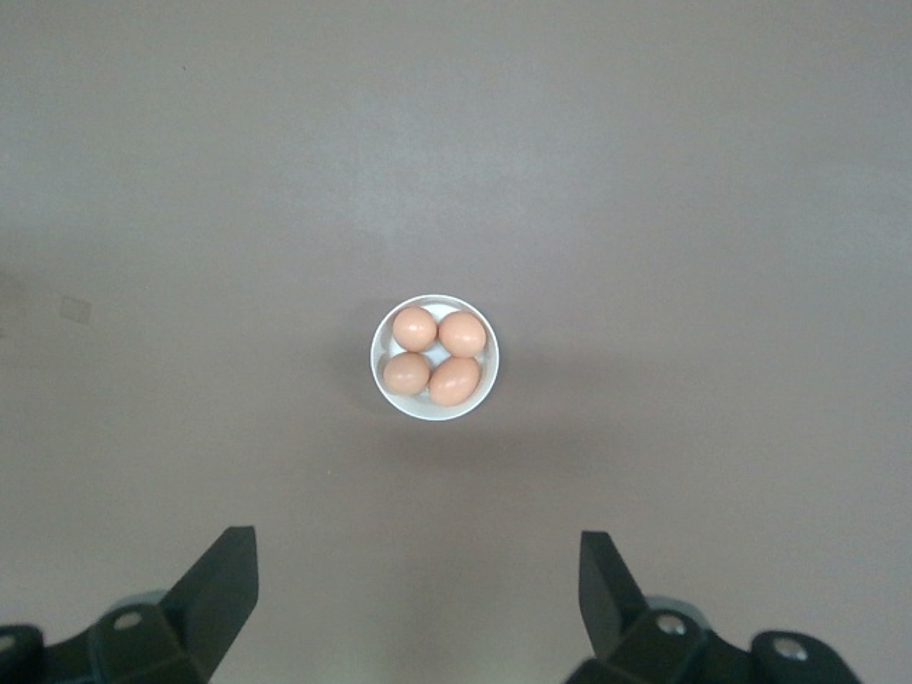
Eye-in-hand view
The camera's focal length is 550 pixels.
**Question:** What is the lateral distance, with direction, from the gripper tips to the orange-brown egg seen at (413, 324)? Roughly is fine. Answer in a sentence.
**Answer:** The left-right offset of the orange-brown egg seen at (413, 324) with respect to the end effector is 1 inch left.

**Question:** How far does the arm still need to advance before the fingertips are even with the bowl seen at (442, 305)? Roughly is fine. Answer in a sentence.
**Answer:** The bowl lies ahead of the gripper tips, along the gripper axis, by 15 inches.

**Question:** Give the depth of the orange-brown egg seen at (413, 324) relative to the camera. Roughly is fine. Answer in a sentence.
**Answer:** The scene depth at the orange-brown egg seen at (413, 324) is 20 inches.

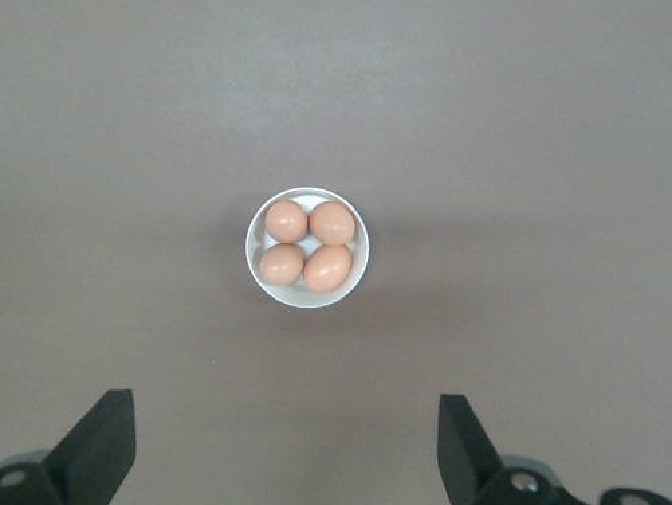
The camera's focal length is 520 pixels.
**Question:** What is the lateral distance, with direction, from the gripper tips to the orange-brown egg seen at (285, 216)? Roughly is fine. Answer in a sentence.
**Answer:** The left-right offset of the orange-brown egg seen at (285, 216) with respect to the end effector is 1 inch left.

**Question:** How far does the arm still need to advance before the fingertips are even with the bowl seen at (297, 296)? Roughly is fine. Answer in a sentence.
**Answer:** The bowl lies ahead of the gripper tips, along the gripper axis, by 14 inches.

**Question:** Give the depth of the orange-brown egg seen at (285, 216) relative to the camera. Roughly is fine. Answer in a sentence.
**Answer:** The scene depth at the orange-brown egg seen at (285, 216) is 19 inches.

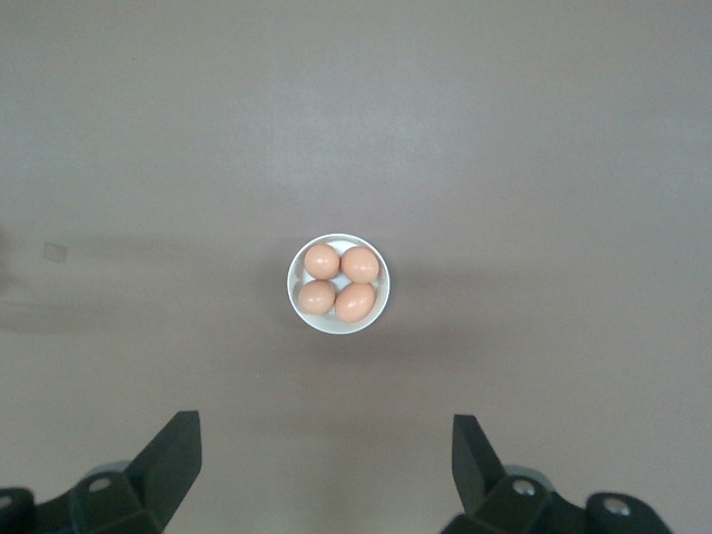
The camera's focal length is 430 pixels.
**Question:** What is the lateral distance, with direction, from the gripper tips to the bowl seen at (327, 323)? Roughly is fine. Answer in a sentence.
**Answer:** The left-right offset of the bowl with respect to the end effector is 1 inch left.

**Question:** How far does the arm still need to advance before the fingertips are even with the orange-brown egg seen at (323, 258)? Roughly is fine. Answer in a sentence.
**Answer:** The orange-brown egg seen at (323, 258) lies ahead of the gripper tips, along the gripper axis, by 13 inches.

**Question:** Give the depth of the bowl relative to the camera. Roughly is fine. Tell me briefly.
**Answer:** The scene depth at the bowl is 20 inches.

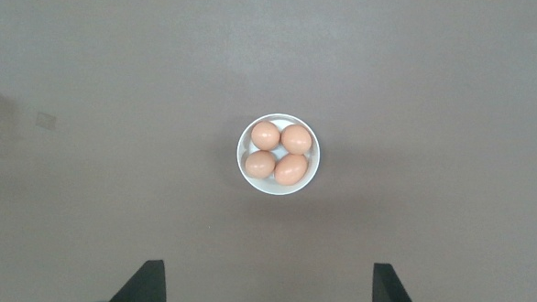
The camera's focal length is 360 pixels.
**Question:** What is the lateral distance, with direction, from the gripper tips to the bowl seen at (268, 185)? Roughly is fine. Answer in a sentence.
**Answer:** The left-right offset of the bowl with respect to the end effector is 1 inch left.

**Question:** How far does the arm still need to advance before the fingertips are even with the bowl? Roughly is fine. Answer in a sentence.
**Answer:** The bowl lies ahead of the gripper tips, along the gripper axis, by 14 inches.

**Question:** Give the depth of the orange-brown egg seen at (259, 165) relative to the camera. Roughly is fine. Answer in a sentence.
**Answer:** The scene depth at the orange-brown egg seen at (259, 165) is 20 inches.

